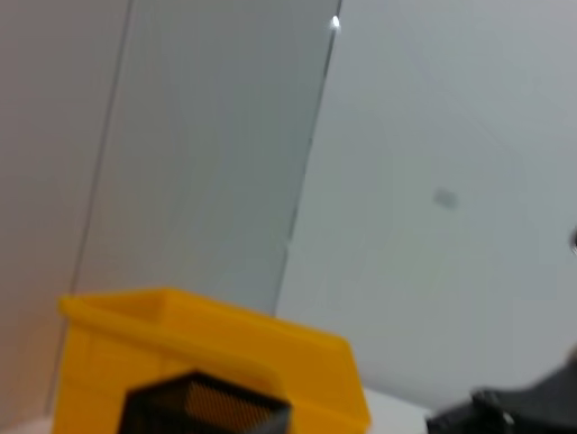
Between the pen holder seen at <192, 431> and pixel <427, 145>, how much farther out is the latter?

52.8 cm

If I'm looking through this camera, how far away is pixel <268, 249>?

88.5 cm

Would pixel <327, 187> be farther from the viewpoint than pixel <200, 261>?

yes

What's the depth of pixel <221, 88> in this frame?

71.3 cm

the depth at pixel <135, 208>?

62.7 cm

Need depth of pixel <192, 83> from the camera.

66.8 cm

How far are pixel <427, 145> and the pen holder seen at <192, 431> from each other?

60.9 cm

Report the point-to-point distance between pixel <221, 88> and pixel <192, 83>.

5.2 cm

